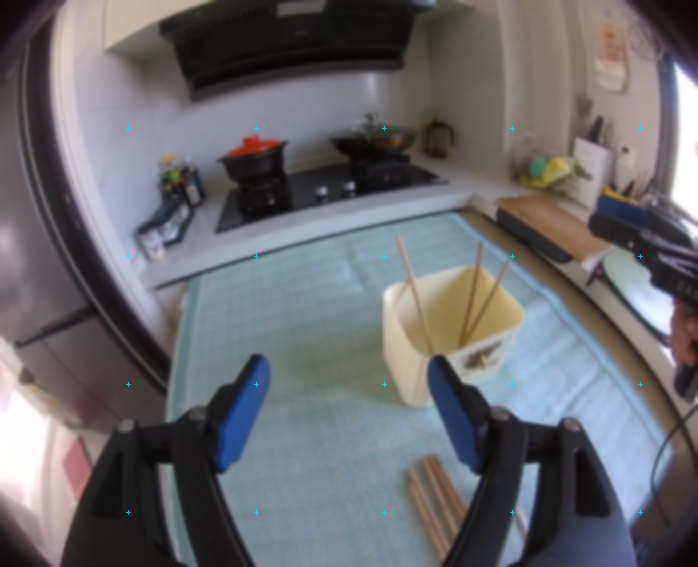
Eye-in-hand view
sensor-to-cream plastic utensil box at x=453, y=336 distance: 39.6 cm.
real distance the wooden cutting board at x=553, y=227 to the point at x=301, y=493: 73.7 cm.
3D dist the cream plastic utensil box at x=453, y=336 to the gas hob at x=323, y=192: 55.2 cm.
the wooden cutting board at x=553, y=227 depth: 50.7 cm.
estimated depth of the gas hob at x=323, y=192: 74.8 cm.
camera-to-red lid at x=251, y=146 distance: 72.5 cm.
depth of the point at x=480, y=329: 35.6 cm.
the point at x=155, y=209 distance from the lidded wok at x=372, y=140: 76.5 cm.
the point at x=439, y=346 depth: 39.1 cm.
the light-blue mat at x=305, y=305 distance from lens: 51.2 cm.
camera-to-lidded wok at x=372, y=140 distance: 72.6 cm.
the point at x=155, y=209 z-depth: 73.5 cm.
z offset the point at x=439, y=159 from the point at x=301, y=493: 79.1 cm.
